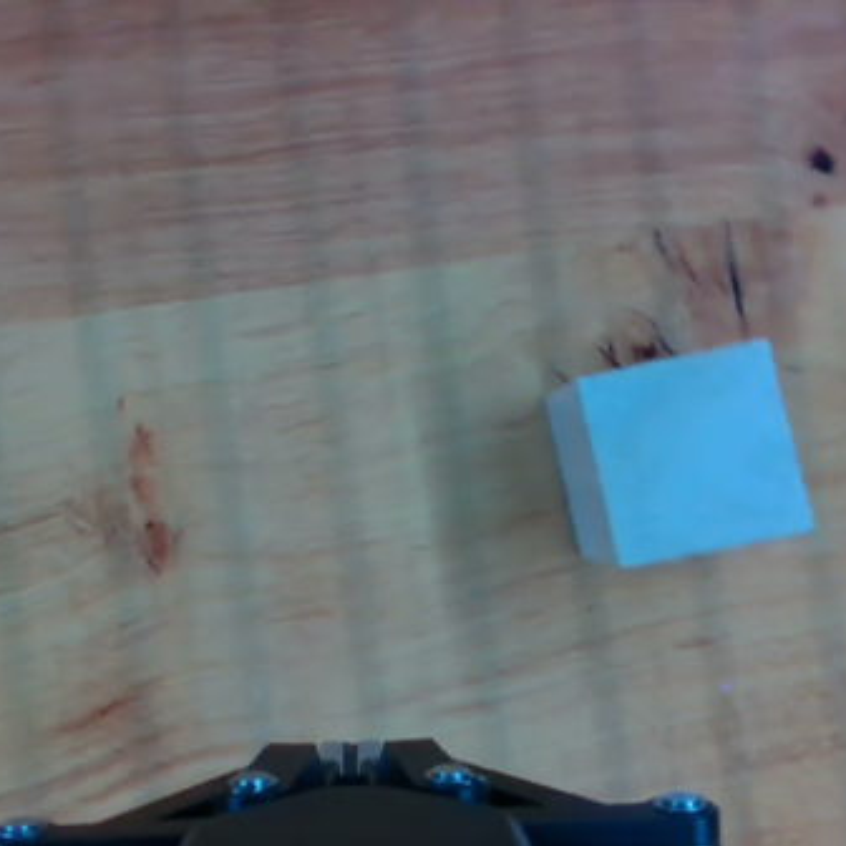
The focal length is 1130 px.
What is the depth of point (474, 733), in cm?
39.7
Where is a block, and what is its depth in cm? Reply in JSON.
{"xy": [671, 431], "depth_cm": 33.8}
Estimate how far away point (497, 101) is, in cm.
40.2
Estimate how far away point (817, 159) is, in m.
0.403
